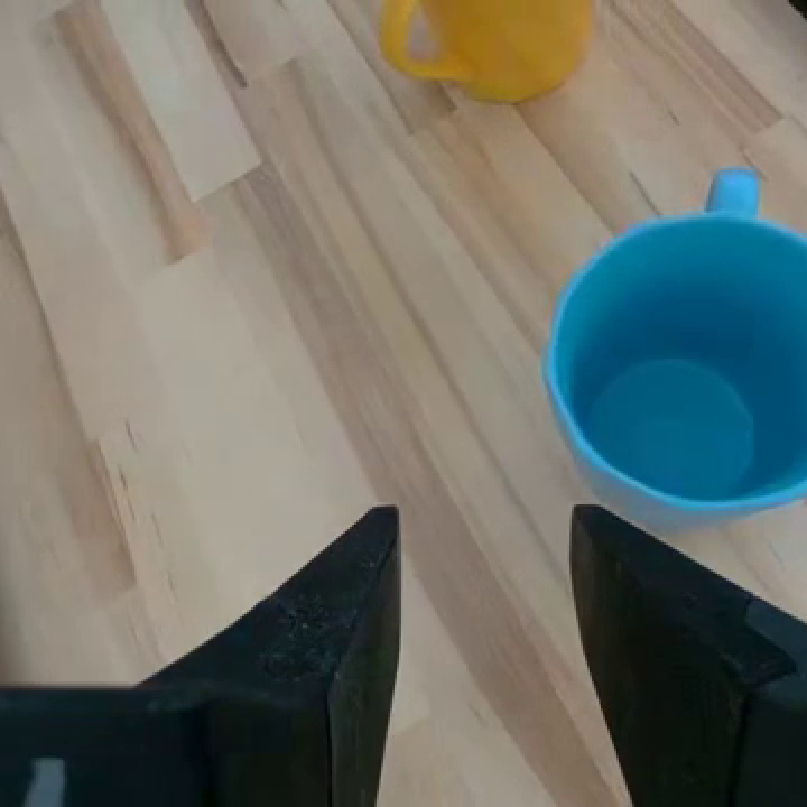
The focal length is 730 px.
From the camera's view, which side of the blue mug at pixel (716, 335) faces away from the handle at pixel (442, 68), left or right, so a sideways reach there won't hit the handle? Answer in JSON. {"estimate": "right"}
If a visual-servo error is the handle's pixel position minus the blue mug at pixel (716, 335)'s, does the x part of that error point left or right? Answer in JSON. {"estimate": "left"}
